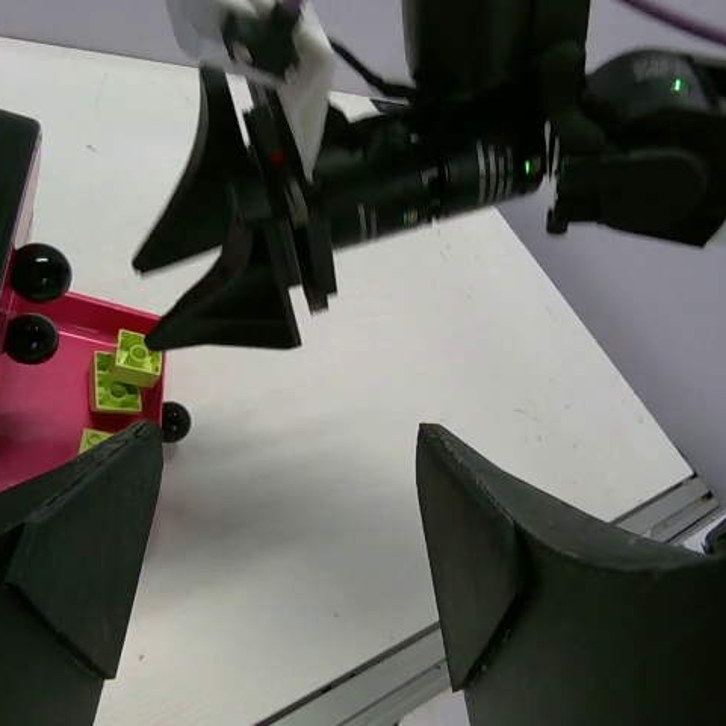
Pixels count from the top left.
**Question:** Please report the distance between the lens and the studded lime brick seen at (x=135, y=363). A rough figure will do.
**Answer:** 41 cm

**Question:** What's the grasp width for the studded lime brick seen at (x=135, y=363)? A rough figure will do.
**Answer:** 3 cm

